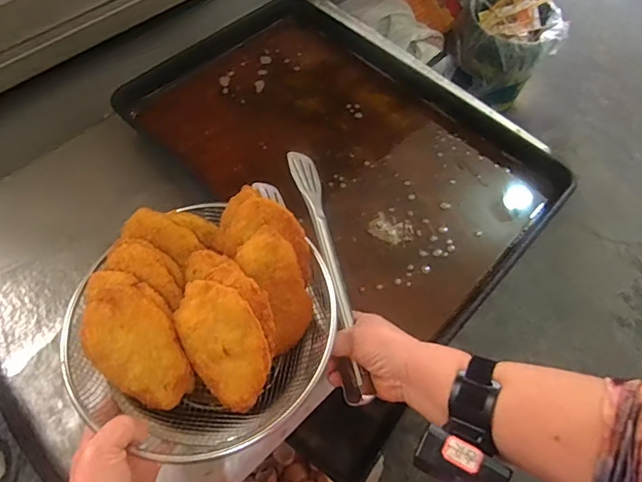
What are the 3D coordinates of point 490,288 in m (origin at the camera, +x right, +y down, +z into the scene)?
(0.208, 0.058, 0.583)

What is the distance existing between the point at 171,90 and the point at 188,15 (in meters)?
0.389

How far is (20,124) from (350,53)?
2.006 feet

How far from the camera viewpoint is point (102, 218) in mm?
671

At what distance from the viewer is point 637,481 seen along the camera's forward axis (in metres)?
0.315

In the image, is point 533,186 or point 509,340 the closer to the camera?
point 533,186

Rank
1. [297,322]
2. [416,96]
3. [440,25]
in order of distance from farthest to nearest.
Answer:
[440,25], [416,96], [297,322]

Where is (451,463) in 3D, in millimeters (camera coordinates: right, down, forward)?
(103, 175, 377)

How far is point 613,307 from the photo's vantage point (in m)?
1.442

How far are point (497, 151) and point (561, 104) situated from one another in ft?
4.411

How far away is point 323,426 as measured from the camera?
0.691 metres

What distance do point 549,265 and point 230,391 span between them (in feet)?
4.163

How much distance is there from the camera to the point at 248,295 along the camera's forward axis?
433 millimetres

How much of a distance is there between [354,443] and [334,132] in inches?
18.49

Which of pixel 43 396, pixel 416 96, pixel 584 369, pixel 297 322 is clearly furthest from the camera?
pixel 584 369

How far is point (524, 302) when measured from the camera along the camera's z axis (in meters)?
1.428

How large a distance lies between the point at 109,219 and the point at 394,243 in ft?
1.333

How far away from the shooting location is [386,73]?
2.617 feet

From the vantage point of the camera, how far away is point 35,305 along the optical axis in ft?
1.989

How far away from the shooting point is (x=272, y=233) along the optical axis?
459 mm

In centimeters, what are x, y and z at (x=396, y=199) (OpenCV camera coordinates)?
(11.0, -6.1, 69.1)

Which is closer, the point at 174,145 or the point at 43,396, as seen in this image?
the point at 43,396

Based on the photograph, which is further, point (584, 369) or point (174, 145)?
point (584, 369)
